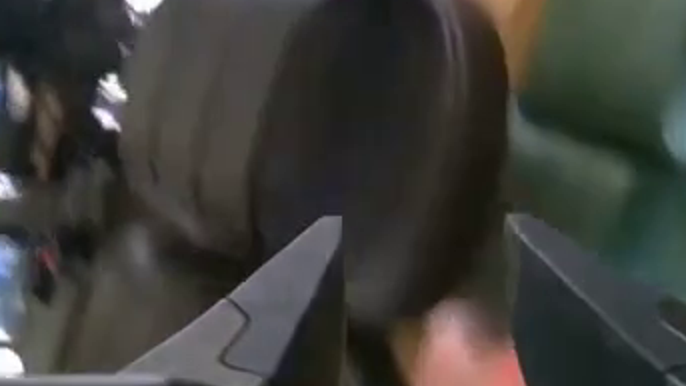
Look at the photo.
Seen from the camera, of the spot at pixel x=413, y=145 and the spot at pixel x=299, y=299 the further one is the spot at pixel x=413, y=145.
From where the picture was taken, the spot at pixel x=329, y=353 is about 84 mm away.
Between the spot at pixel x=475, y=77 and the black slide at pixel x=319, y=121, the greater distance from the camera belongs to the black slide at pixel x=319, y=121.
